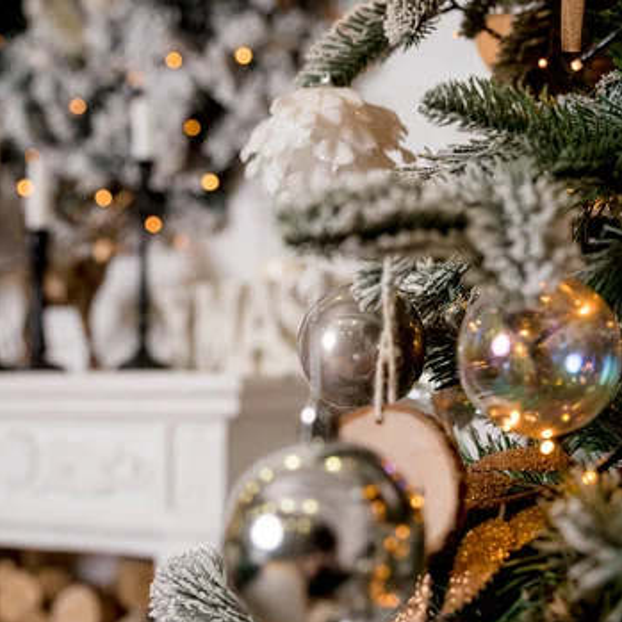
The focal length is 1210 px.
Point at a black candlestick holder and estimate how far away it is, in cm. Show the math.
Location: (143, 275)
Endpoints: (141, 368), (145, 161)
Apparent size = √((145 − 141)² + (368 − 161)²) = 207 px
Real size ≈ 23.8 cm
Distance from the camera = focal length × real size ÷ apparent size = 1210 × 23.8 ÷ 207 = 139.1 cm
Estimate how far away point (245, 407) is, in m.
1.227
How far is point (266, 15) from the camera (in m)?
1.430
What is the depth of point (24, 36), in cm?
165.2
